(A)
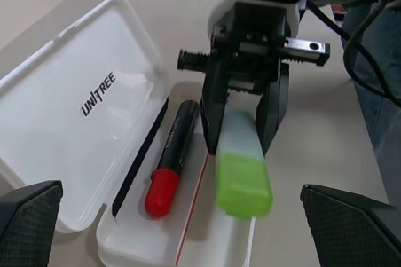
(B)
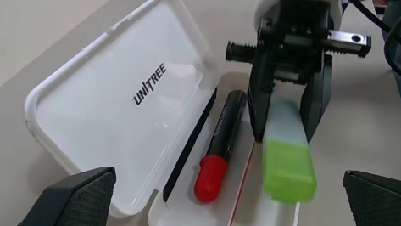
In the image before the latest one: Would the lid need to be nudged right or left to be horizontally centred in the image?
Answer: Right.
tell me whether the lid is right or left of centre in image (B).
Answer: Left.
